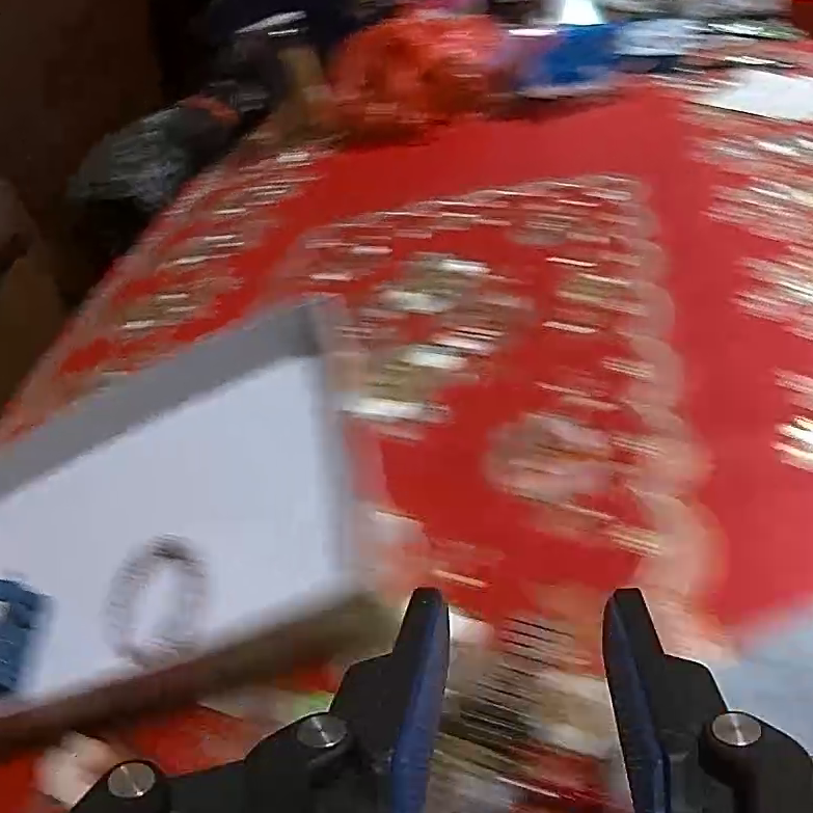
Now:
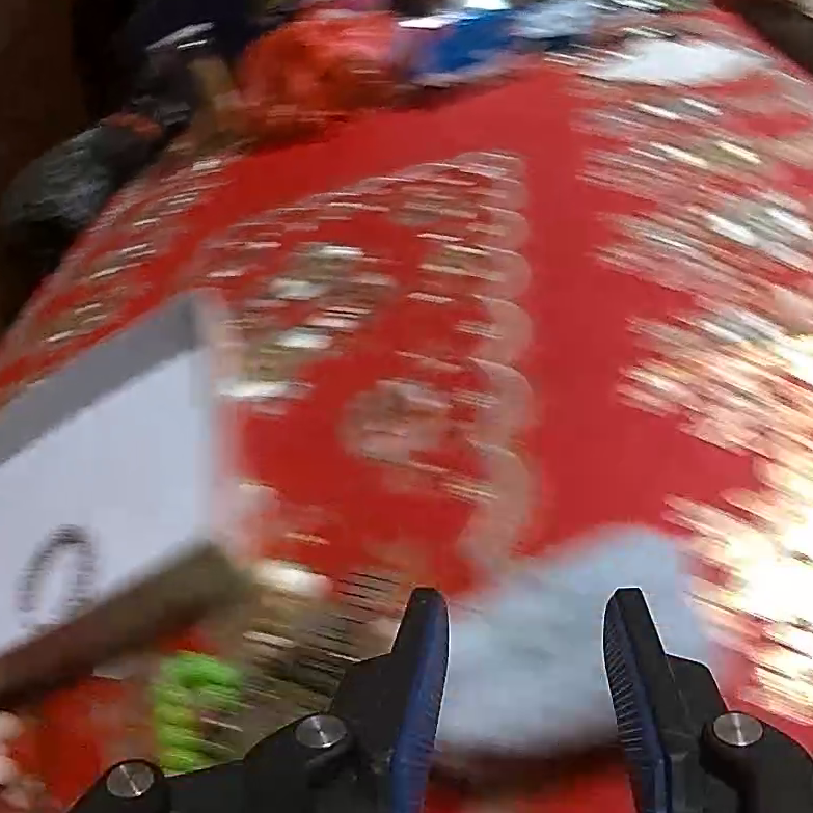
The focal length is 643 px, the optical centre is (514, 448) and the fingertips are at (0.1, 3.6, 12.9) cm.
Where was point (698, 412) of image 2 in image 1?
out of view
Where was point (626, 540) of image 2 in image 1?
[808, 607]
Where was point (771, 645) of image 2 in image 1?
out of view
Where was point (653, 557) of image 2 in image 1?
out of view
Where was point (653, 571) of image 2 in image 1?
out of view
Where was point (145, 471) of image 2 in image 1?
[257, 486]
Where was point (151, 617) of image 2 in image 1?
[275, 650]
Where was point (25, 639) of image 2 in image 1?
[119, 661]
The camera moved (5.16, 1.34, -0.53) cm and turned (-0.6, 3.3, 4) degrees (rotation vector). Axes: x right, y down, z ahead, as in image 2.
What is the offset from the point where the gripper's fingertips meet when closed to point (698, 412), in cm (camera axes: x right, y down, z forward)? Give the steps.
In image 1: out of view, so can't triangulate
Depth by eye ≈ 24.6 cm
Right of the camera ≈ 7.3 cm
Down from the camera ≈ -1.4 cm
Offset = (right, down, depth) - fingertips = (7.3, -1.4, 24.6) - (0.1, 3.6, 12.9) = (7.2, -5.0, 11.7) cm
Between the fingers? no
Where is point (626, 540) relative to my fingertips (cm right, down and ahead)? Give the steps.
In image 1: (808, 607)
Lens distortion: too large to triangulate
Depth by eye ≈ 17.3 cm
Right of the camera = (x - centre x) × depth / focal length = (626 - 514) × 17.3 / 643 = 3.0 cm
Down from the camera = (y - centre y) × depth / focal length = (540 - 448) × 17.3 / 643 = 2.5 cm
Offset = (right, down, depth) - fingertips = (3.0, 2.5, 17.3) - (0.1, 3.6, 12.9) = (2.9, -1.1, 4.4) cm
Between the fingers? no
